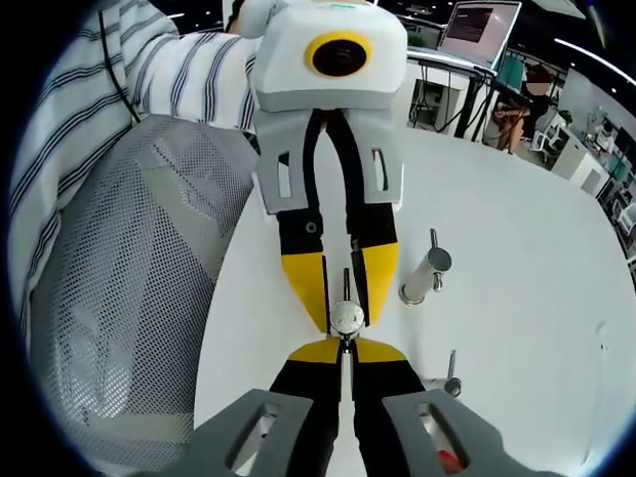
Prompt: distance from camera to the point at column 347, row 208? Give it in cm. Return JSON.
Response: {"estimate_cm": 12.1}

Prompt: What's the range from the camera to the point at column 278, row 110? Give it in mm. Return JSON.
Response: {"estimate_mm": 104}

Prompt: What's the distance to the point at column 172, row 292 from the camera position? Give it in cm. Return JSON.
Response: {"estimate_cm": 18.9}

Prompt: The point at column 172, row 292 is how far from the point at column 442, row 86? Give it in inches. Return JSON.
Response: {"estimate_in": 97.1}

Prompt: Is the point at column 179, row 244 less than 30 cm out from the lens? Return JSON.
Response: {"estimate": true}

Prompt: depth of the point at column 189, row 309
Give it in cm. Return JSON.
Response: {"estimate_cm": 20.2}

